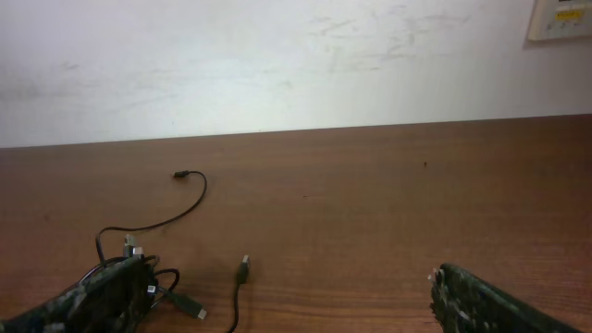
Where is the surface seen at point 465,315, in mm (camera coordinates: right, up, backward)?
(46, -40, -79)

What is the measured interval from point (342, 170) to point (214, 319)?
28.7 cm

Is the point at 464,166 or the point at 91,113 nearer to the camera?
the point at 464,166

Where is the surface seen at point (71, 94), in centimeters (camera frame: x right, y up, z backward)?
(-49.1, 15.7, -65.9)

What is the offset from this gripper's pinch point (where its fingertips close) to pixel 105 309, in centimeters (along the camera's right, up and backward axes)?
(-4.7, -0.2, 2.0)

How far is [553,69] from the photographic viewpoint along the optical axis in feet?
1.72

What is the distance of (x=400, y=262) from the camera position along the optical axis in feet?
1.02

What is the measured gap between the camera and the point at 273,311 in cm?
27.8

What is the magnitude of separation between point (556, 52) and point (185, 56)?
669mm

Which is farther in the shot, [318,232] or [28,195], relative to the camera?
[28,195]

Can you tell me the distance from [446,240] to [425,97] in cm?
33.7

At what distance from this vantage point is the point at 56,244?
398mm

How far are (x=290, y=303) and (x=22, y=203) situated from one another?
510 millimetres

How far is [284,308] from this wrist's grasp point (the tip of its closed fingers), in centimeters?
21.0

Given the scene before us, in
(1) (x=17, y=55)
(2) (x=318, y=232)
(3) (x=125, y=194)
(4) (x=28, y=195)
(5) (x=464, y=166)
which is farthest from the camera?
(1) (x=17, y=55)

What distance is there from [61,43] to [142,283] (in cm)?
72.3

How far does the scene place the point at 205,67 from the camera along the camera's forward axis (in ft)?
1.95

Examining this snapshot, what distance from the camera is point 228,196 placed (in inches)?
17.82

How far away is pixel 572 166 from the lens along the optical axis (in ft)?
1.39

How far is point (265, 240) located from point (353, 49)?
0.38 meters

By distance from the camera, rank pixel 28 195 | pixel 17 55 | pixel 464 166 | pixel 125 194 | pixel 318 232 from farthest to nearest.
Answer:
pixel 17 55 > pixel 28 195 > pixel 125 194 > pixel 464 166 > pixel 318 232

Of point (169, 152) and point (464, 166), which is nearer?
point (464, 166)

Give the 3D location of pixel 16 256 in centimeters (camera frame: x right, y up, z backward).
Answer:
(-36.0, -11.8, -38.6)

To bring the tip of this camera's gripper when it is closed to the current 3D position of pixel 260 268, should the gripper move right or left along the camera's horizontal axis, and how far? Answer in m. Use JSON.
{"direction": "left", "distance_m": 0.035}

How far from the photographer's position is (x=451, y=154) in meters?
0.48

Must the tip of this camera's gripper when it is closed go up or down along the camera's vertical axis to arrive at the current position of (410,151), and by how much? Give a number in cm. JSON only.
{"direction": "up", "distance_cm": 5.9}

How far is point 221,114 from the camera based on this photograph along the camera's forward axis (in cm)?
64.3
